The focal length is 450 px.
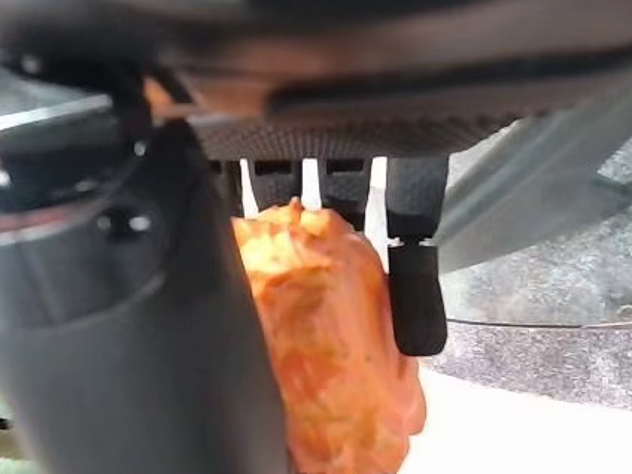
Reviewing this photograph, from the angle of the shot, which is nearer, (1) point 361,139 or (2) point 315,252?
(1) point 361,139

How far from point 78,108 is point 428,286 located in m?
0.10

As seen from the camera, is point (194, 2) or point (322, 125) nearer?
point (194, 2)

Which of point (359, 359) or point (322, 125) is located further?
point (359, 359)

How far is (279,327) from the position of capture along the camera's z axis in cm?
9.8

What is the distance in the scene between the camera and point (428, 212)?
13.1 centimetres

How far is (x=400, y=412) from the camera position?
0.10m

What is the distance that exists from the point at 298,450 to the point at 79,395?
52 millimetres

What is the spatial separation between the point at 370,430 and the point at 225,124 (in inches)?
2.87

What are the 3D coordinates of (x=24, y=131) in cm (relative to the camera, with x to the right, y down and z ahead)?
(-3.1, -1.1, 4.8)

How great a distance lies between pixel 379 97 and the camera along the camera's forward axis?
0.06 metres

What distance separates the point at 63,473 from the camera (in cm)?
5.7

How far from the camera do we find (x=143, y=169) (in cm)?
5.2

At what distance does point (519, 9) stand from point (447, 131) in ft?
0.09

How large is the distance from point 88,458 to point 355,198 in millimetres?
100

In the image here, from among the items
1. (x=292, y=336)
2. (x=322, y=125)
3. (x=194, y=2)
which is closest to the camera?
(x=194, y=2)

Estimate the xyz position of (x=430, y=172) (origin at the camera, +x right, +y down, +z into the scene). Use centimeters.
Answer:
(2.9, -1.7, 12.2)

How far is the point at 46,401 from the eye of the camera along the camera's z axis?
53mm

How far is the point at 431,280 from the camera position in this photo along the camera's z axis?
125 mm

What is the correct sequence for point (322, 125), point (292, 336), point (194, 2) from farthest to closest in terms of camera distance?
point (292, 336) > point (322, 125) > point (194, 2)

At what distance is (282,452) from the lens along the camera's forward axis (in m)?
0.08

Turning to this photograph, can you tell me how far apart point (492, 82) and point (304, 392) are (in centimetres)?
6.9

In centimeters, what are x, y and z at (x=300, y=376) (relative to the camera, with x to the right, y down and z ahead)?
(-0.4, 3.1, 9.6)
